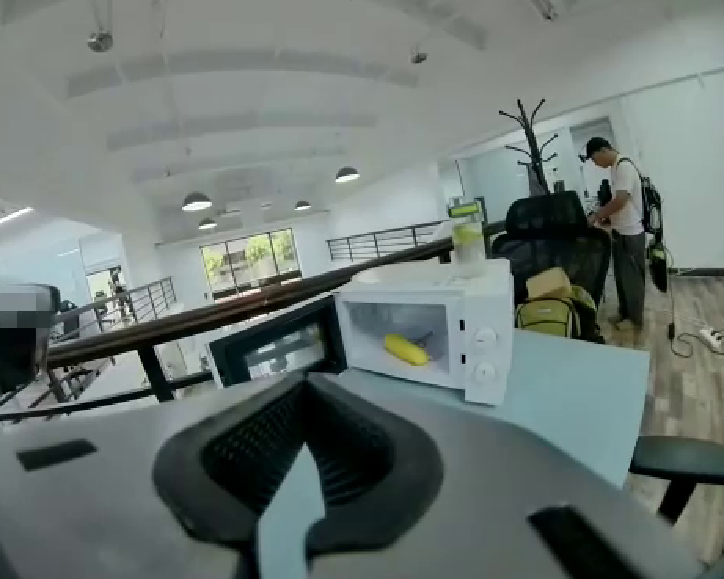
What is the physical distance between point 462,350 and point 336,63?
13.120ft

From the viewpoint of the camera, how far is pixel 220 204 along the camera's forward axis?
5504 millimetres

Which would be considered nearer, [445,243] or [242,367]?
[242,367]

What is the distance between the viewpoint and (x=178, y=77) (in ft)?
5.478

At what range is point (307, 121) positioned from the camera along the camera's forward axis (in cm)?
378.4

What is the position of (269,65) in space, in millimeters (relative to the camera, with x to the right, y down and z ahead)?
(-1103, -3001, 2170)

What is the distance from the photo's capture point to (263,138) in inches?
150.85

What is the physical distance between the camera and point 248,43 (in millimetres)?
1684

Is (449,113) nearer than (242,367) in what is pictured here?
No

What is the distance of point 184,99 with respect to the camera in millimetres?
2087

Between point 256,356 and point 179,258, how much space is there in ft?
23.472

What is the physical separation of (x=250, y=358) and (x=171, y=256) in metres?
7.211

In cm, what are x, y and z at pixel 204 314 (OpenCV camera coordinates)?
(-50.4, 9.6, 67.1)

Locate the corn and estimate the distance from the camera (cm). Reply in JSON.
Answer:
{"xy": [402, 347], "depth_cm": 67.8}

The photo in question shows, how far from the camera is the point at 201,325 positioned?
662 millimetres

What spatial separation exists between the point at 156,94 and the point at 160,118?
1.880 feet

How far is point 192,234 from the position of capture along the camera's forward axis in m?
5.563

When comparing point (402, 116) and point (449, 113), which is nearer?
point (449, 113)
